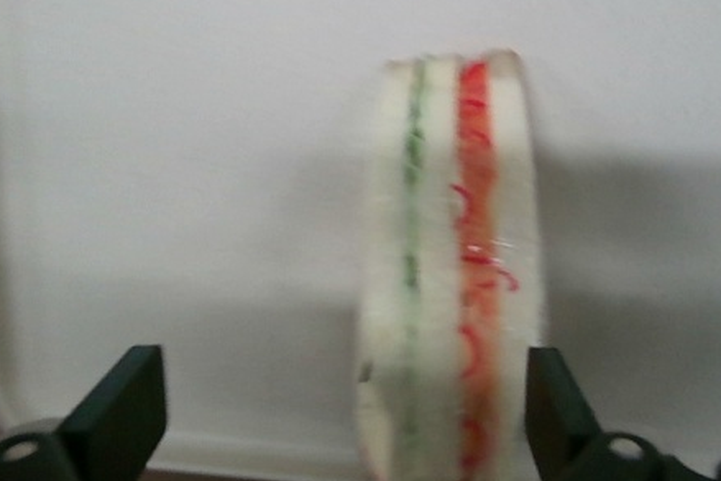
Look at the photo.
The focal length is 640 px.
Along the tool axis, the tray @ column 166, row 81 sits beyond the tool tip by 3 inches.
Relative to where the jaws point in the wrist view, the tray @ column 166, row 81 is 3 inches up.
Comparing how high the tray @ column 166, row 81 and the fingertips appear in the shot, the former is higher.
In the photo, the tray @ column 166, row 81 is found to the left of the gripper.
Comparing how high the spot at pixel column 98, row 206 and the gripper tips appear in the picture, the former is higher.
